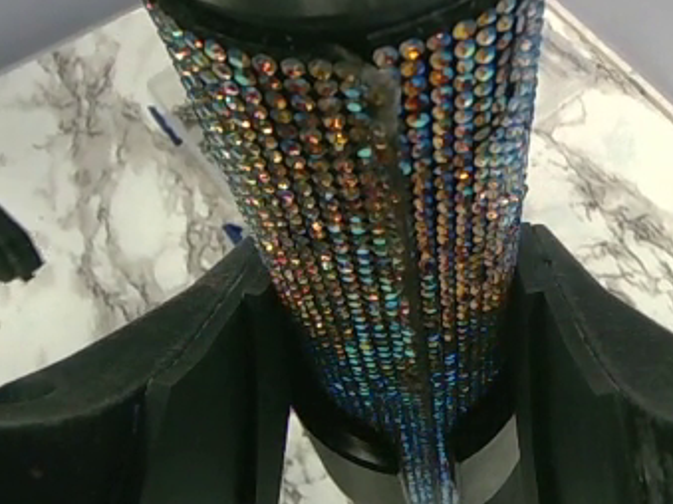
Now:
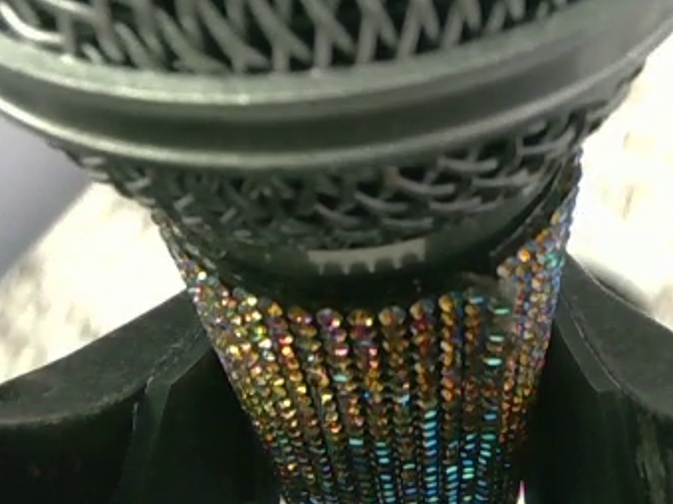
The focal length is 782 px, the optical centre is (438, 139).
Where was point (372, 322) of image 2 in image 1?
moved
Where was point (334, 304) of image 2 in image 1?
moved
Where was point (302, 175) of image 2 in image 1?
moved
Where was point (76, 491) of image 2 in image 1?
on the gripper
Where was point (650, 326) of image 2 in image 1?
on the gripper
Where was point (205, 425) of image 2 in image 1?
on the gripper
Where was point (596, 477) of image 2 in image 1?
on the gripper
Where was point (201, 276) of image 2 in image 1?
on the gripper
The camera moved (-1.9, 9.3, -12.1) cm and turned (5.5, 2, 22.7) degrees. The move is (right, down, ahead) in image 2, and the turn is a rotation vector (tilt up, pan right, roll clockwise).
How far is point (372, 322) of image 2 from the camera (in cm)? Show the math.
In image 1: it moved, so can't triangulate
Depth by eye ≈ 7.0 cm
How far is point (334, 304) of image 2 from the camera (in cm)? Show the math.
In image 1: it moved, so can't triangulate
Depth by eye ≈ 6.8 cm
